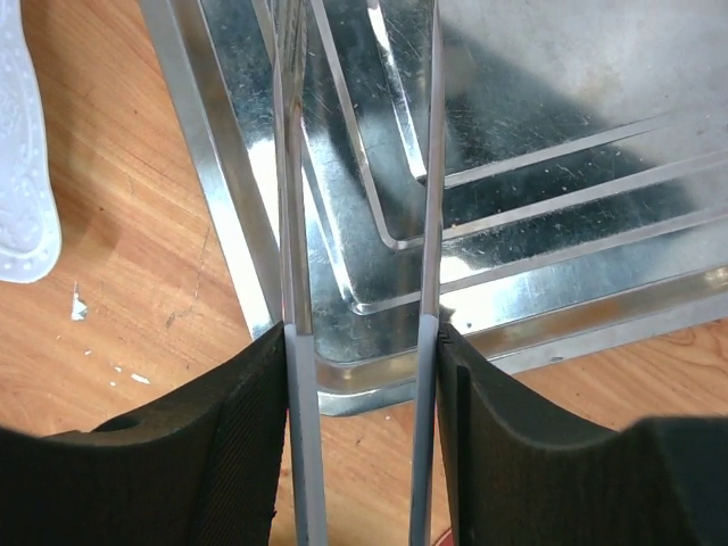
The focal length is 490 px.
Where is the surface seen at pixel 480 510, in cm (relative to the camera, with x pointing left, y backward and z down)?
(-1.9, -7.7, 3.8)

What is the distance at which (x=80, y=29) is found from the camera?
8.09 inches

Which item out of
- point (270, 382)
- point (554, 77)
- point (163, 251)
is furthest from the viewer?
point (163, 251)

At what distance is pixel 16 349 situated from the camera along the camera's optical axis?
23.1cm

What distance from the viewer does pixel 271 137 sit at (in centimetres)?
20.7

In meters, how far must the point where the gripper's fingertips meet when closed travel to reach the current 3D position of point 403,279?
0.069

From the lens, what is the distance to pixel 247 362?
11.0 centimetres

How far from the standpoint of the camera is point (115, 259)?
0.221m

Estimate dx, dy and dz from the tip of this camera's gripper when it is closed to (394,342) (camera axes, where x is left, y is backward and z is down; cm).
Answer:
(-1.3, -7.0, 1.3)

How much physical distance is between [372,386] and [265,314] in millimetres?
57

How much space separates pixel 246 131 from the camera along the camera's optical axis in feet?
0.680

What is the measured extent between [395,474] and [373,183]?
13.6cm

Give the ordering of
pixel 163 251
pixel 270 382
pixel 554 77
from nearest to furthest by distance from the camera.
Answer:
pixel 270 382
pixel 554 77
pixel 163 251

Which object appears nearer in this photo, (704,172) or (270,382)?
(270,382)

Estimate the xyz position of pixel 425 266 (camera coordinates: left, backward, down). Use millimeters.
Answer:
(-27, -212, -3)

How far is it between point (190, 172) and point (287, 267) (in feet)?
0.192

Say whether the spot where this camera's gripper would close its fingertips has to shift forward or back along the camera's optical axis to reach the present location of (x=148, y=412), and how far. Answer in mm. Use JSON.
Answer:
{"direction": "back", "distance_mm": 66}

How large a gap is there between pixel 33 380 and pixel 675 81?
0.313m

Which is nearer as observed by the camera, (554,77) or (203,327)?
(554,77)

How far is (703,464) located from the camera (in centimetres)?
3.2

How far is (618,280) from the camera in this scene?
209 mm

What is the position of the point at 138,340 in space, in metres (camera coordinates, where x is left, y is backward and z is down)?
(0.103, -0.227, 0.031)

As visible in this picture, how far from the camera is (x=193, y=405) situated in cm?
8.5

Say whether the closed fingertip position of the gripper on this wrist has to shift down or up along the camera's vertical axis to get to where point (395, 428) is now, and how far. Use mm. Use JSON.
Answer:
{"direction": "down", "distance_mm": 53}

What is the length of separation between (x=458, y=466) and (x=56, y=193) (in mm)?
208

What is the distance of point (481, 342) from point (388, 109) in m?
0.108
